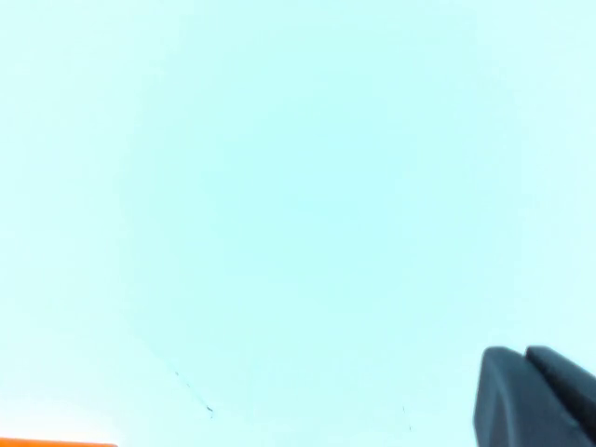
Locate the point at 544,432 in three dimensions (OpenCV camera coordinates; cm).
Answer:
(3.6, 2.8, 8.2)

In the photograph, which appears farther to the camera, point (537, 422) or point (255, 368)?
point (255, 368)

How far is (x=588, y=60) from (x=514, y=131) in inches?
3.69

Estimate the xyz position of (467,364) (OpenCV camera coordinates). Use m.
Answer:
(0.177, 0.134, 0.591)

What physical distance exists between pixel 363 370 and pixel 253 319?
0.127 metres

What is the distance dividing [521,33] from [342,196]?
22.8cm

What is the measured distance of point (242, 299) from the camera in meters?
0.582

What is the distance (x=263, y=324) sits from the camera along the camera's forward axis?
23.06 inches

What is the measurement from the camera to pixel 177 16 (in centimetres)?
54.0

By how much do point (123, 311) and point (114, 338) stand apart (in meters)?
0.032

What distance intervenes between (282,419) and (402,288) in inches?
7.44

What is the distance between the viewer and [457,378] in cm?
59.3

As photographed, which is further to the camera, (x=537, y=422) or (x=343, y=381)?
(x=343, y=381)

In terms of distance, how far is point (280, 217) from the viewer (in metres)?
0.571

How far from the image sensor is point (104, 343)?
0.591 meters

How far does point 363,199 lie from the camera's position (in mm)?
567

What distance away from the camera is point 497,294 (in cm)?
58.1

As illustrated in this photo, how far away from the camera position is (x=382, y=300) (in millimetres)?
582

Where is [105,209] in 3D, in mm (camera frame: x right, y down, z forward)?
(-191, -27, 569)

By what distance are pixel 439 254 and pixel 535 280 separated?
0.101m
